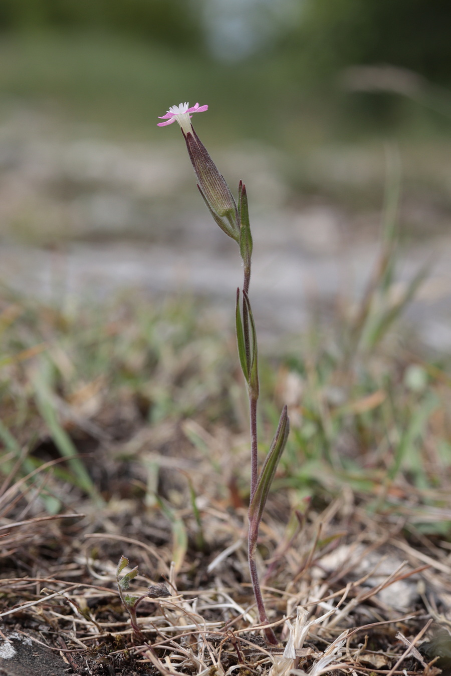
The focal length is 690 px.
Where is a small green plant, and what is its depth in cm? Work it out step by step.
Position in the image: (243, 322)
Edge pixels: (203, 106), (276, 642)
Span in pixels = √((276 - 203)² + (642 - 106)²) = 541 px
Actual span ≈ 10.4 cm
Distance from the camera = focal length × actual span / span in pixels = 690 × 10.4 / 541 = 13.3 cm
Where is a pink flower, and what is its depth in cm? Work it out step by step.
Position in the image: (182, 115)
Edge pixels: (157, 124), (207, 107)
Span in pixels = √((207 - 157)² + (124 - 107)²) = 53 px
Actual span ≈ 1.0 cm
Distance from the camera = focal length × actual span / span in pixels = 690 × 1.0 / 53 = 13.0 cm
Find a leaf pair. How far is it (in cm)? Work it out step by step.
Position in the image: (247, 344)
Edge pixels: (238, 289), (253, 398)
Span in pixels = √((253 - 238)² + (398 - 289)²) = 110 px
Actual span ≈ 2.1 cm
Distance from the camera = focal length × actual span / span in pixels = 690 × 2.1 / 110 = 13.2 cm
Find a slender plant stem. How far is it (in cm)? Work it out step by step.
Position in the image: (257, 581)
Edge pixels: (250, 519), (269, 642)
Span in pixels = √((269 - 250)² + (642 - 519)²) = 124 px
Actual span ≈ 2.5 cm
Distance from the camera = focal length × actual span / span in pixels = 690 × 2.5 / 124 = 13.9 cm
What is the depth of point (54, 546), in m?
0.174
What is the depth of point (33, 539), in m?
0.170
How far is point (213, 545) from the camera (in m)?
0.181
